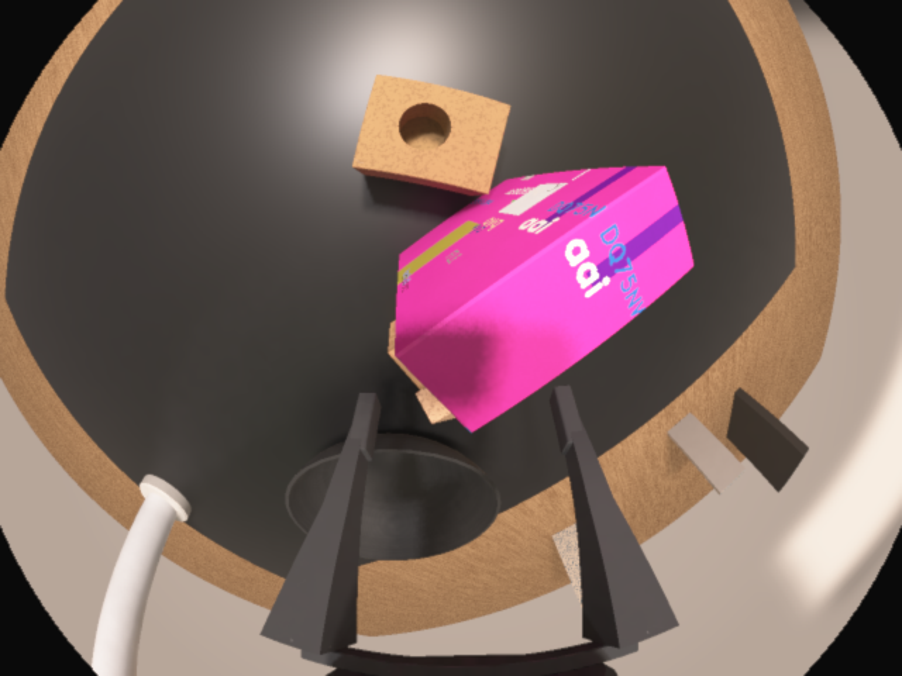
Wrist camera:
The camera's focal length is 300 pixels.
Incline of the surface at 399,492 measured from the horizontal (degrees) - 3 deg
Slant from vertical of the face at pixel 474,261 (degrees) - 0 deg
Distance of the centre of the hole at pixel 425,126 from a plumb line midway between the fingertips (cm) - 11.9 centimetres
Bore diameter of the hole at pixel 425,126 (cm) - 2.6 centimetres
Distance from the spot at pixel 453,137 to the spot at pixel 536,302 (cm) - 11.1 centimetres
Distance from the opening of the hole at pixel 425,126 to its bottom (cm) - 2.7 centimetres
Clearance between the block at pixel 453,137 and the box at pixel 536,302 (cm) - 0.4 centimetres
